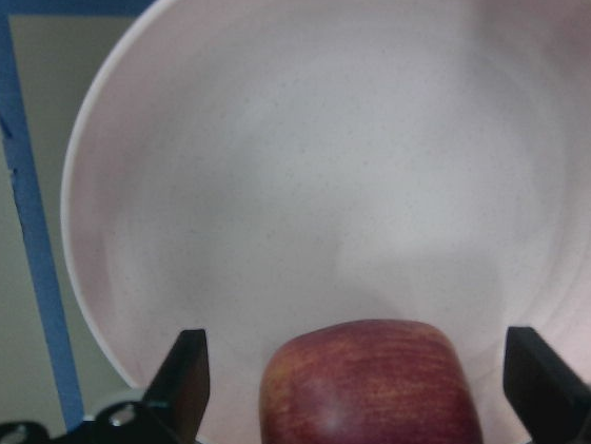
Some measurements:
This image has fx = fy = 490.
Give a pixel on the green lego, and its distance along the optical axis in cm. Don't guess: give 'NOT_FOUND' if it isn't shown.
NOT_FOUND

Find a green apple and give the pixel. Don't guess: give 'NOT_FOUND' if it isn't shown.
NOT_FOUND

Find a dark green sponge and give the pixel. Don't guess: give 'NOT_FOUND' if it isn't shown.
NOT_FOUND

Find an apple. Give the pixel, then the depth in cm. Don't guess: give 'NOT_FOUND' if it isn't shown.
(369, 409), 11 cm

